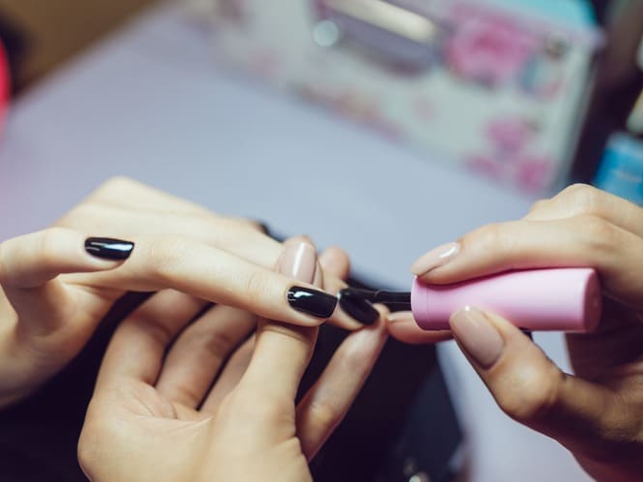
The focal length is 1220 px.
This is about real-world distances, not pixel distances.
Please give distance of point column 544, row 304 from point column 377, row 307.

7 centimetres

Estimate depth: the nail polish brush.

36 centimetres

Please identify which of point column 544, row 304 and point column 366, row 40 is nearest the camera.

Point column 544, row 304

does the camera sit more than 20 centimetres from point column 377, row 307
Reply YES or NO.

YES

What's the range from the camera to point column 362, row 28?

56 centimetres

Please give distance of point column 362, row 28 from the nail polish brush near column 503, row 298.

24 centimetres

